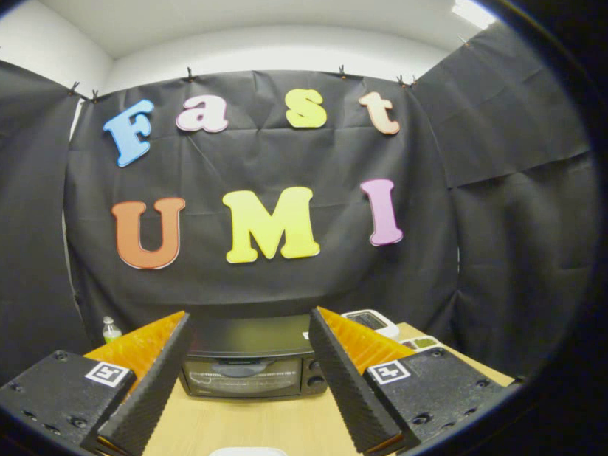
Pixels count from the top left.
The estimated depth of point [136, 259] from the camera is 72.9 centimeters.
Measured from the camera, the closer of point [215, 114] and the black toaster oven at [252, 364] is the black toaster oven at [252, 364].
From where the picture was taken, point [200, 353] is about 39.3 centimeters away.
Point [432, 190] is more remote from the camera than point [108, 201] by 32.8 centimeters.
